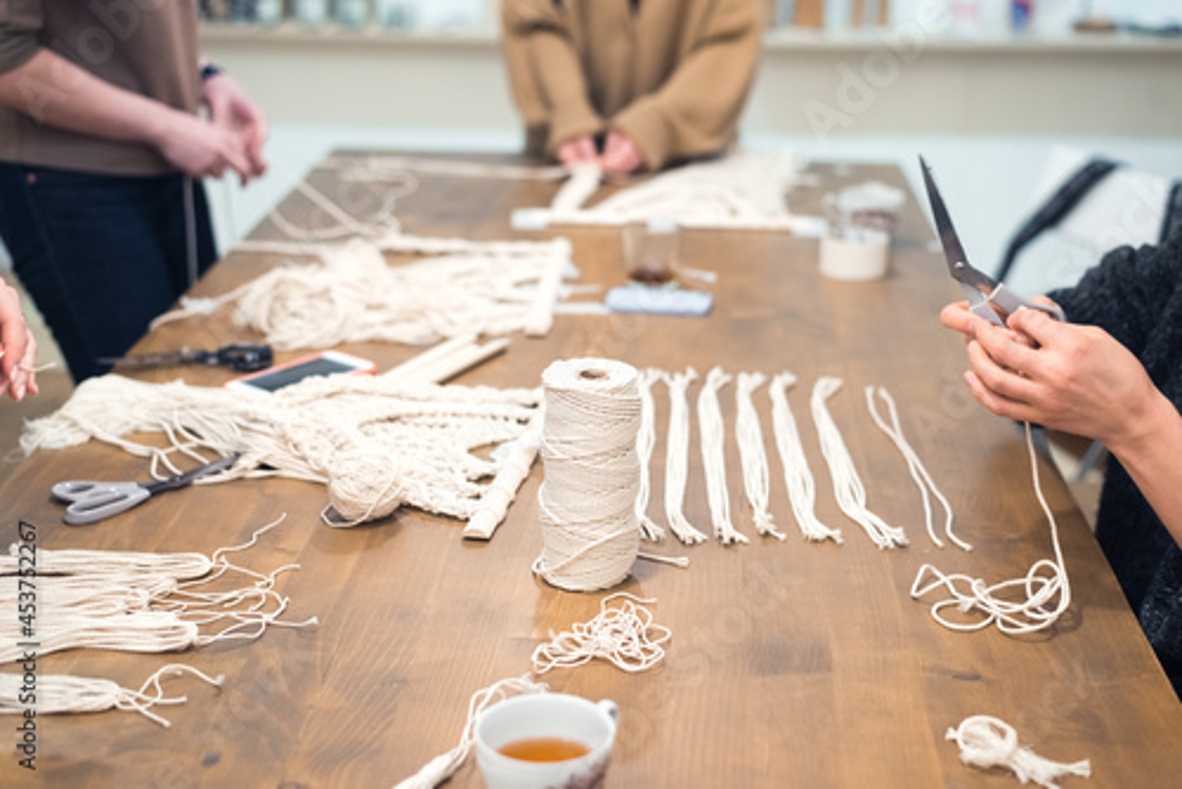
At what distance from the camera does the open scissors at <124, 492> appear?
about 190 centimetres
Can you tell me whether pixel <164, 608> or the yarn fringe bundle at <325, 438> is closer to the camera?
pixel <164, 608>
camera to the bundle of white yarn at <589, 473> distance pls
about 173 centimetres
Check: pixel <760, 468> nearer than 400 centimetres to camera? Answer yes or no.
yes
